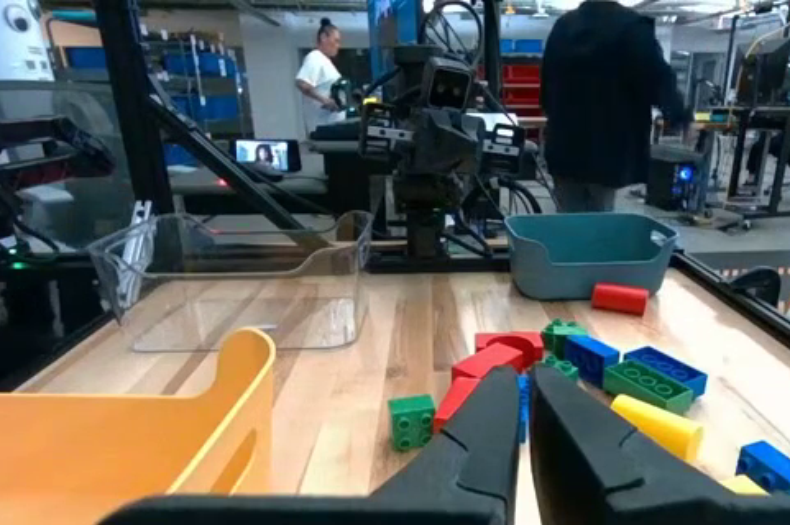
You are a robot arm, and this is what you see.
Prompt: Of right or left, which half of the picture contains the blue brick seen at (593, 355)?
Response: Right.

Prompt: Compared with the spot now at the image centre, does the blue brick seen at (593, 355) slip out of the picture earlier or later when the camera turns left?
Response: Earlier.

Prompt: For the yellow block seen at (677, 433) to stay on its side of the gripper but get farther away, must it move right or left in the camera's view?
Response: Right.

